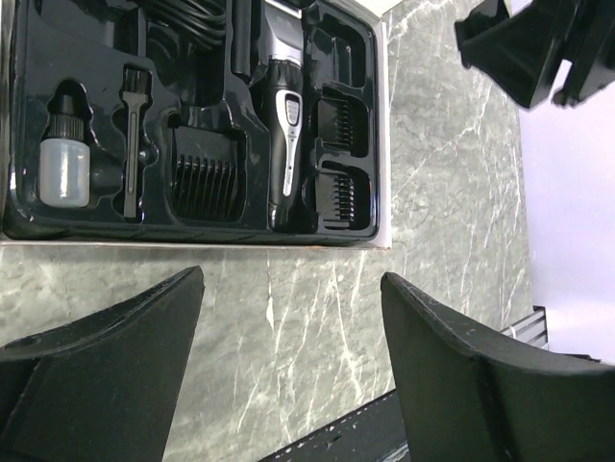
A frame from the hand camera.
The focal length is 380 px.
lateral correction for the black-and-silver hair clipper: Left.
lateral correction for the small bottle: Left.
gripper approach distance the black-and-silver hair clipper: 0.162 m.
fingertip approach offset of the small bottle: 0.059 m.
